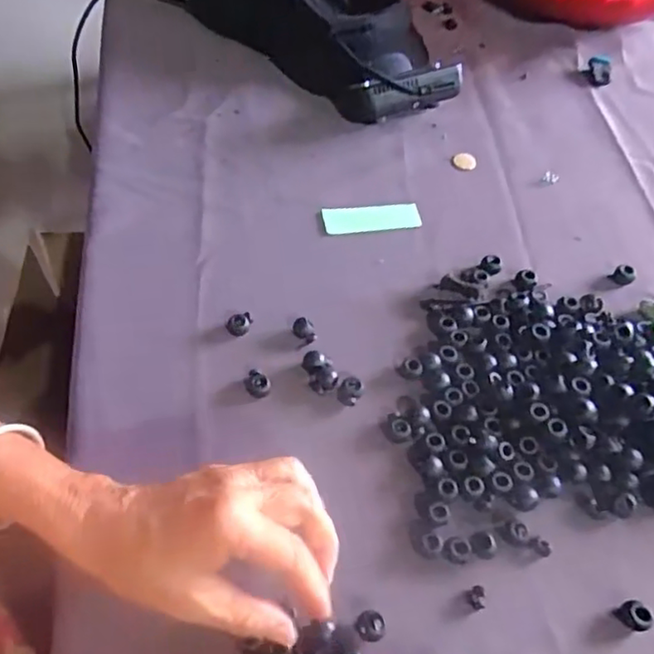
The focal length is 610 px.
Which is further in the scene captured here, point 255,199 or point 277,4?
point 277,4

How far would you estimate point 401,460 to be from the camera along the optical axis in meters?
0.401

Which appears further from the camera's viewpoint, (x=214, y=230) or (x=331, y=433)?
(x=214, y=230)

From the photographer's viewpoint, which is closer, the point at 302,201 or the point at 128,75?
the point at 302,201

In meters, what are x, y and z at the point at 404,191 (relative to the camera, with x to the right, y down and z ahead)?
(0.062, -0.114, 0.526)

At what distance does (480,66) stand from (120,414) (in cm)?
48.1

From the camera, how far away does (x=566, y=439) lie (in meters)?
0.402

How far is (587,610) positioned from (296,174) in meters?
0.375

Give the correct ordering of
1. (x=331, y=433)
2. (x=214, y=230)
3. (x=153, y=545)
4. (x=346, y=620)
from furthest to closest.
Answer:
(x=214, y=230), (x=331, y=433), (x=346, y=620), (x=153, y=545)

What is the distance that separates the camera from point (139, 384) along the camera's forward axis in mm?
406

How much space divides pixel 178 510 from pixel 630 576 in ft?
0.876

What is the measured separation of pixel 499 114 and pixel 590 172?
9.6 centimetres

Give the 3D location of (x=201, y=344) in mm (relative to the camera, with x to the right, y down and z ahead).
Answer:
(-91, 12, 430)

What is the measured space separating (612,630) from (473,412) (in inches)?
5.48

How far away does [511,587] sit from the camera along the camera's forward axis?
368 mm

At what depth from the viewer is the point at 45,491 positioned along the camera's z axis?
11.51 inches

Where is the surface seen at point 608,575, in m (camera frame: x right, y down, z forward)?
(0.160, 0.144, 0.380)

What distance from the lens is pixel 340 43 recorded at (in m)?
0.543

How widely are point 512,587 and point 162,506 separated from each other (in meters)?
0.209

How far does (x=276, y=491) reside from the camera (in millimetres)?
320

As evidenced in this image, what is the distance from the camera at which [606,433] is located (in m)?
0.405

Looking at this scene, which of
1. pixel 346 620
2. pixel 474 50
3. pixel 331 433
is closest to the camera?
pixel 346 620

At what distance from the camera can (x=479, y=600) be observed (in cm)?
36.2
